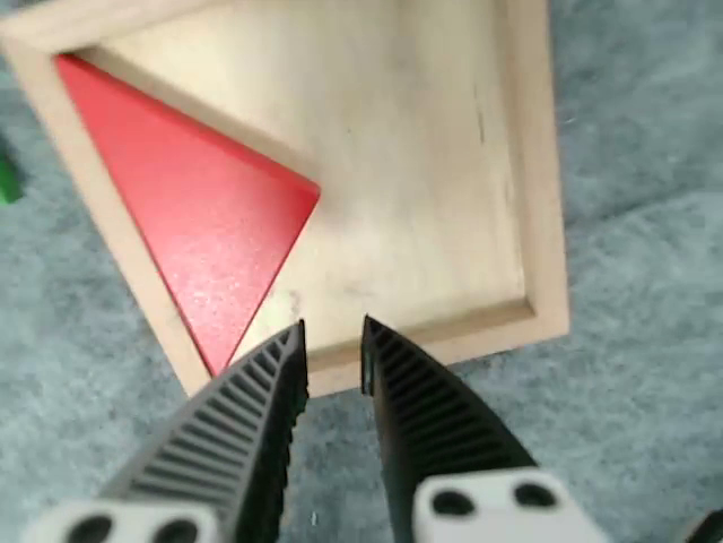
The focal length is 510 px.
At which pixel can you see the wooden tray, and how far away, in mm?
(531, 170), 129 mm

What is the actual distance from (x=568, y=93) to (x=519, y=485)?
91mm

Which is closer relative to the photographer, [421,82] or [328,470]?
[421,82]

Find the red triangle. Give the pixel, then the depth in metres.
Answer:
(193, 226), 0.133 metres

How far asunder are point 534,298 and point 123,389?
0.135 meters

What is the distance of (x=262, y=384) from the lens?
0.336 ft

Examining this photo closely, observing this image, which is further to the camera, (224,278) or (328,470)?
(328,470)

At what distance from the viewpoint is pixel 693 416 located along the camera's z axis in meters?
0.173

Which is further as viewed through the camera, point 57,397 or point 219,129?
point 57,397

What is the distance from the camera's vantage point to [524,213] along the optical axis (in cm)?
13.6

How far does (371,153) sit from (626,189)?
66 millimetres

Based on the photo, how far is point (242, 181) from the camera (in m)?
0.127

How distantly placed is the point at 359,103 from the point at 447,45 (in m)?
0.023

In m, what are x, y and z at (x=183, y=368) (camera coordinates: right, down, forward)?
(-0.051, 0.032, 0.158)

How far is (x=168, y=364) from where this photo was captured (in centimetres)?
16.7

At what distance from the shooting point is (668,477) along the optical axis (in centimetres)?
19.1

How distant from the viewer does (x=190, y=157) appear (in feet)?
0.408

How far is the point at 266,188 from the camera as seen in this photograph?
12.8 centimetres

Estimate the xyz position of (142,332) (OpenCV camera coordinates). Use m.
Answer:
(-0.065, 0.021, 0.162)
